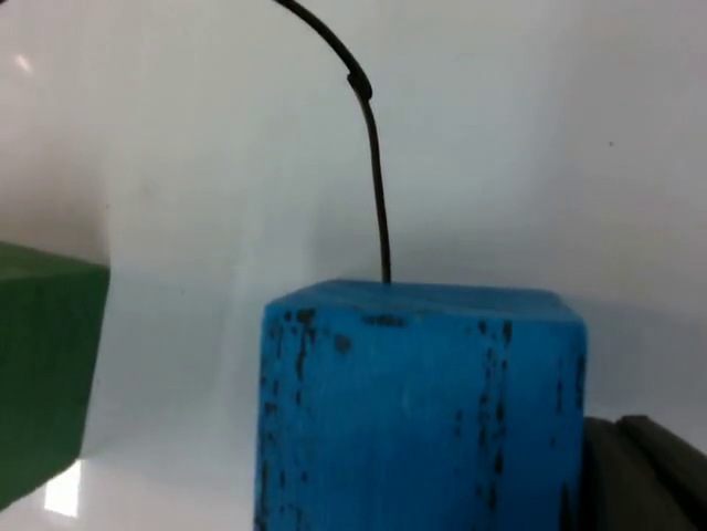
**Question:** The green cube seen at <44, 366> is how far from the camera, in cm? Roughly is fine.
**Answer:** Somewhere near 14 cm.

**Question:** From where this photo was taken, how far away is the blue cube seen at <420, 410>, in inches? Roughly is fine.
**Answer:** Close to 4 in.

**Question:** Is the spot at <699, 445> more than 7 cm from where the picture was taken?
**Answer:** Yes.

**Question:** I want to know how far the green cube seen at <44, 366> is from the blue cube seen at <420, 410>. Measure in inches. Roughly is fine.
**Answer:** Somewhere around 3 in.

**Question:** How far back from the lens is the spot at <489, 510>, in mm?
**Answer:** 98 mm or so.

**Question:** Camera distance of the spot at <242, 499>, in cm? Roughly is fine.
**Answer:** Its depth is about 16 cm.

